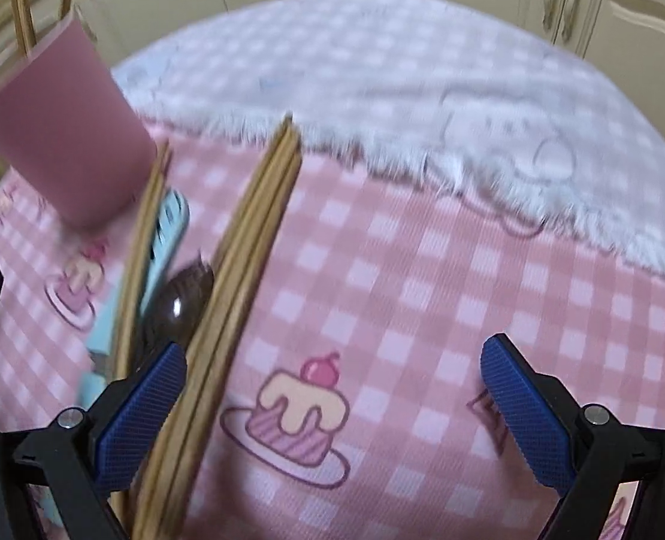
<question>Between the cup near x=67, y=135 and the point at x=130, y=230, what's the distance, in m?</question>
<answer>0.066 metres.</answer>
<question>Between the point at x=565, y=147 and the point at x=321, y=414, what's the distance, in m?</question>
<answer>0.183 metres.</answer>
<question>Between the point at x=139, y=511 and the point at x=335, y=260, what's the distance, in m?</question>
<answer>0.147 metres.</answer>
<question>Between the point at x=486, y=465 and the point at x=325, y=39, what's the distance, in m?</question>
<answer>0.280 metres.</answer>
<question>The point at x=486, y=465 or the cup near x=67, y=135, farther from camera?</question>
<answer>The cup near x=67, y=135.</answer>
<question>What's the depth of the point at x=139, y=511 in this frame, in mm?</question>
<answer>120 millimetres.</answer>
